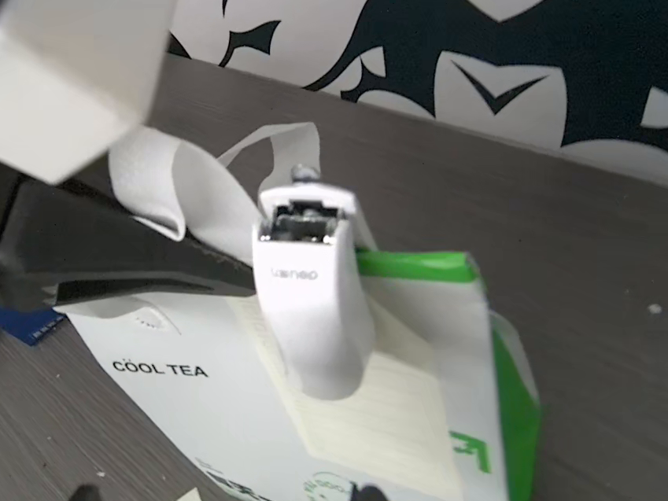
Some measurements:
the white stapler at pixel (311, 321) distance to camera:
125 mm
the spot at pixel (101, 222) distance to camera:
126 mm
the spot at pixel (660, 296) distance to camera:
435 mm
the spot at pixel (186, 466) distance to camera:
432 mm
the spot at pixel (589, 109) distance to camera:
486 mm
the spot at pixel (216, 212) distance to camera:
141 mm
